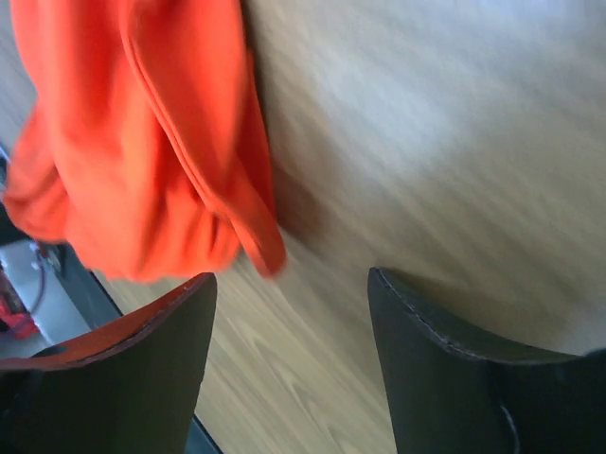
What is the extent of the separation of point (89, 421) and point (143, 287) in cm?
27.7

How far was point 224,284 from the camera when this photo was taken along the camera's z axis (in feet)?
0.75

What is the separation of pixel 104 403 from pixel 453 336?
7.0 centimetres

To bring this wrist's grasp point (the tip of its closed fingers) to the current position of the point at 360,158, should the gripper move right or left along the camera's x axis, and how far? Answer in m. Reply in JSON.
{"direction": "right", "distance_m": 0.025}

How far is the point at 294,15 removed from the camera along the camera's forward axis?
132 mm

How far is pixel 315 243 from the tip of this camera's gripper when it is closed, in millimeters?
23

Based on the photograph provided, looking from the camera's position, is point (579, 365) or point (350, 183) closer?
point (579, 365)

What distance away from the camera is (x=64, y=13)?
0.14 meters

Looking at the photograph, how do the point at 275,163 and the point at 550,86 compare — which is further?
the point at 275,163

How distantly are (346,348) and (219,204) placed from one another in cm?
9.1

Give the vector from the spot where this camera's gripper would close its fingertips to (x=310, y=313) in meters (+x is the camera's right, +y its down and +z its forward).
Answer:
(0.008, 0.022, 0.037)

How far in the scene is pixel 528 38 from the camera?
0.09 metres

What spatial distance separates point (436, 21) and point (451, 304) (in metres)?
0.09

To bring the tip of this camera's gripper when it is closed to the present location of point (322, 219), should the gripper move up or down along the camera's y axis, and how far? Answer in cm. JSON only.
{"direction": "up", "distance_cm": 2.3}

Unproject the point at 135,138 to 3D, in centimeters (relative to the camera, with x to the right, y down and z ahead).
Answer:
(-7.2, -3.9, 15.9)

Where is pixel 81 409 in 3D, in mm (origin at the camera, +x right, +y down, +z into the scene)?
(-37, 29, 61)

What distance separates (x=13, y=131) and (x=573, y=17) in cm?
49.3

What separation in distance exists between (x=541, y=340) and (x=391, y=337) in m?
0.05

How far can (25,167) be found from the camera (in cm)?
25.6

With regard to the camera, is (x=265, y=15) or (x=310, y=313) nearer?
(x=265, y=15)

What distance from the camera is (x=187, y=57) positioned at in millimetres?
142

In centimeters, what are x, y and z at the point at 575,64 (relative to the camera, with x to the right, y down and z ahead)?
(6.4, -3.9, 8.8)

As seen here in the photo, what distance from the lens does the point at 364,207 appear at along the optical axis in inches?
5.59

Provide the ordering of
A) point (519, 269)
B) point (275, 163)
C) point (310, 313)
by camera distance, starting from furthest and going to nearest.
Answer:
point (310, 313)
point (275, 163)
point (519, 269)

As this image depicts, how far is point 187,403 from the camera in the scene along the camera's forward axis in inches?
4.40

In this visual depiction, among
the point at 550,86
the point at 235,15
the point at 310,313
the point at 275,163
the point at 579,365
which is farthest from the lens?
the point at 310,313

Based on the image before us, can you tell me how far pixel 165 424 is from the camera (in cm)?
9.5
